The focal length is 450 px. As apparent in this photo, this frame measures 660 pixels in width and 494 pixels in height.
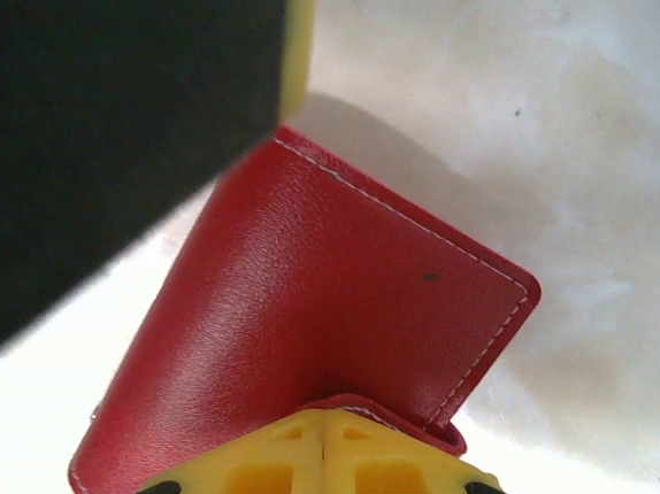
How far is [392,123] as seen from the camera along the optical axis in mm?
107

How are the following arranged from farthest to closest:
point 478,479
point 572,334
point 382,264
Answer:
point 572,334 > point 382,264 > point 478,479

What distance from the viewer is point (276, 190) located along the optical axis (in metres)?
0.09

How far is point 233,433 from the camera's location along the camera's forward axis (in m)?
0.10

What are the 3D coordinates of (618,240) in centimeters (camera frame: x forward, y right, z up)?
(10.8, 6.8, 0.1)

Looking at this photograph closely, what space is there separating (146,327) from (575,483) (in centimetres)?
11.8

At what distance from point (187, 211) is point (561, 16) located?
0.10 metres

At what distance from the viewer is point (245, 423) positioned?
96 mm

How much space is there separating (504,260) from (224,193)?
0.06 meters

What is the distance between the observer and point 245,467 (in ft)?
0.23

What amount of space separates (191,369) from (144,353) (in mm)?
11

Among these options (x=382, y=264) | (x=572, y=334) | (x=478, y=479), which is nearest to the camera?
(x=478, y=479)

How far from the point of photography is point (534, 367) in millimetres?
115

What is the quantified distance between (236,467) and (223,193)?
50mm

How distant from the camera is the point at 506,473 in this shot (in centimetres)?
12.0

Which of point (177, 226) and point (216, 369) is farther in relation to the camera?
point (177, 226)

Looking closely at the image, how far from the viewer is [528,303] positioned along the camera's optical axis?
9.0cm

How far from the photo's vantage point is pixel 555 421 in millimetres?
117

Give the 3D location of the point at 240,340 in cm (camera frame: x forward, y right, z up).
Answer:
(9.3, -1.9, -1.9)

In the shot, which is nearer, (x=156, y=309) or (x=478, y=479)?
(x=478, y=479)

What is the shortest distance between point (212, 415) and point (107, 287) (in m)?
0.05

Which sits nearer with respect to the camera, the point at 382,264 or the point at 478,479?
the point at 478,479

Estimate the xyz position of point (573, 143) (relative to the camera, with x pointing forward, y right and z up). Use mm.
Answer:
(105, 56, 24)
